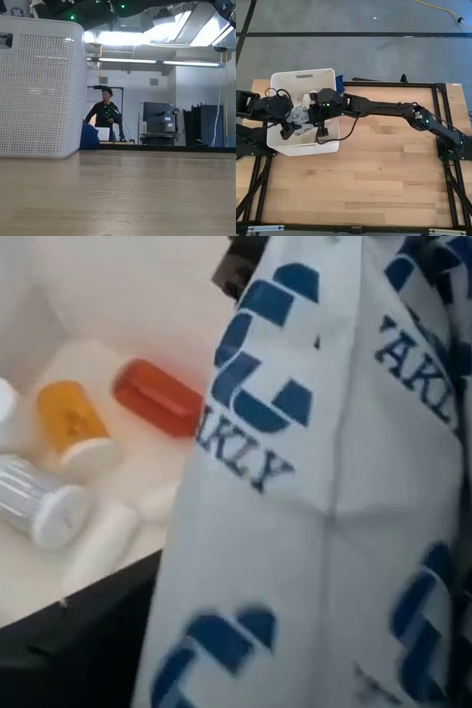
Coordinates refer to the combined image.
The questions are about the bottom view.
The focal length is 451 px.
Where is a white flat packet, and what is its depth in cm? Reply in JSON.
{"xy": [354, 500], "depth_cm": 6.5}
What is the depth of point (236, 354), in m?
0.068
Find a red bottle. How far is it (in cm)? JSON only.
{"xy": [161, 396], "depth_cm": 36.4}
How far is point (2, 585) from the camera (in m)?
0.333
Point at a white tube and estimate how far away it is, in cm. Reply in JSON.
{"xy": [111, 533], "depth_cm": 33.7}
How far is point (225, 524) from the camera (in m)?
0.062
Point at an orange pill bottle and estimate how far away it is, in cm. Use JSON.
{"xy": [74, 424], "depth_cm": 35.1}
